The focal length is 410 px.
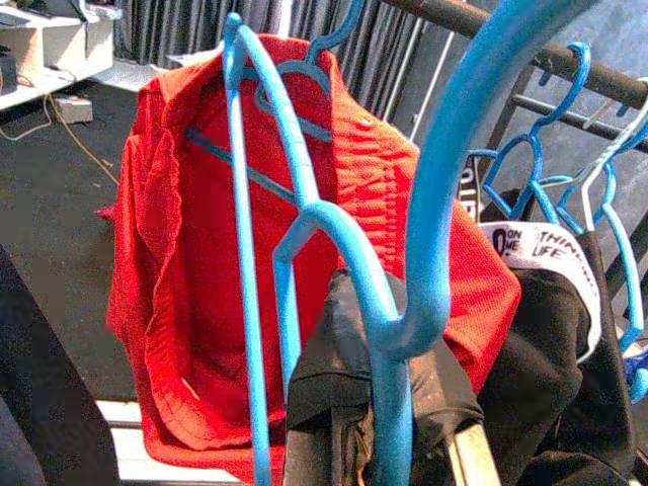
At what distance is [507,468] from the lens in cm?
22.2

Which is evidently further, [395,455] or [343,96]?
[343,96]

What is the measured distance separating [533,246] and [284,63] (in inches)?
7.57

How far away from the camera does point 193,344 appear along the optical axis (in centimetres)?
39.8

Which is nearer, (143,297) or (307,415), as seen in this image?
(307,415)

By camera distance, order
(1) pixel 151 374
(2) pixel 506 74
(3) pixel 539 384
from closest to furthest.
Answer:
(2) pixel 506 74 → (3) pixel 539 384 → (1) pixel 151 374

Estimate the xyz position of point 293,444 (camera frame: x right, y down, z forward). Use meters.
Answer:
(-0.005, 0.033, 0.062)

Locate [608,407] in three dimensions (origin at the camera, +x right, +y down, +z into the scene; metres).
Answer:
(0.154, 0.095, 0.221)

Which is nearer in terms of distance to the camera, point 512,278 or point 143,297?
point 512,278

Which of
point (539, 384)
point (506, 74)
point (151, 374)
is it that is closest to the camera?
point (506, 74)

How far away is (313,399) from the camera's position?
6.5cm

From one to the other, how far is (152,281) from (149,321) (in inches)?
1.45

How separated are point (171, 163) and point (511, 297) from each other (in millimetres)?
248

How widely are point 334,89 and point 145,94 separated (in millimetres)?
224

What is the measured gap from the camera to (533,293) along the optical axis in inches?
9.12

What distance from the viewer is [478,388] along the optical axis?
0.23 meters

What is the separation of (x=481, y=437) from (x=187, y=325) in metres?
0.37

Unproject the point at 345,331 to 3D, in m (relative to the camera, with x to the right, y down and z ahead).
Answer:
(0.004, 0.017, 0.072)

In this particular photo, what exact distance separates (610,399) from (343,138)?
0.670 ft

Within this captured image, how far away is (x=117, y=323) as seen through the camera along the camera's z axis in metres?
0.47

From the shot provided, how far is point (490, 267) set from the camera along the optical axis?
0.722 feet

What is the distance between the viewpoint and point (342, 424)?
0.06 m

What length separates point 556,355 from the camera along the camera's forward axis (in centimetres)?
21.2
